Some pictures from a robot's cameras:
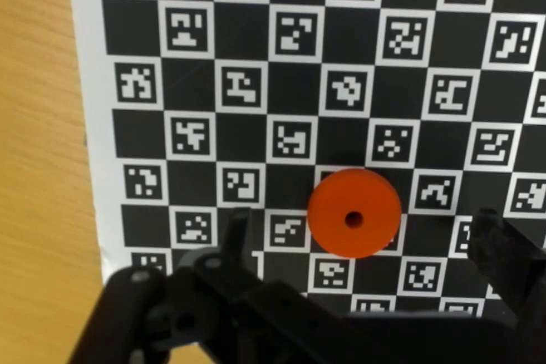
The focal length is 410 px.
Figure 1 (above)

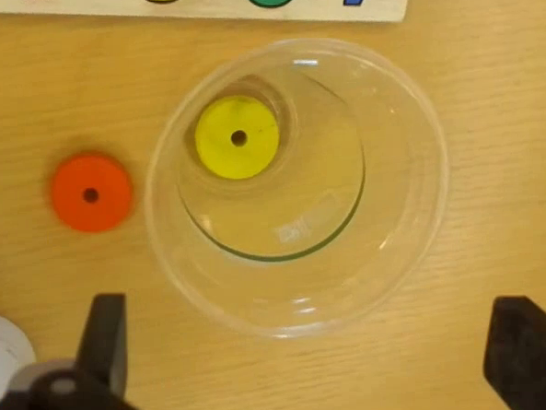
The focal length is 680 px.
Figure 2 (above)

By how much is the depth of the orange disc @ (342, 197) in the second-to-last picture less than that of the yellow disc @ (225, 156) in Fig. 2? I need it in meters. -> 0.144
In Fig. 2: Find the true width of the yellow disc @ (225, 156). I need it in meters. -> 0.039
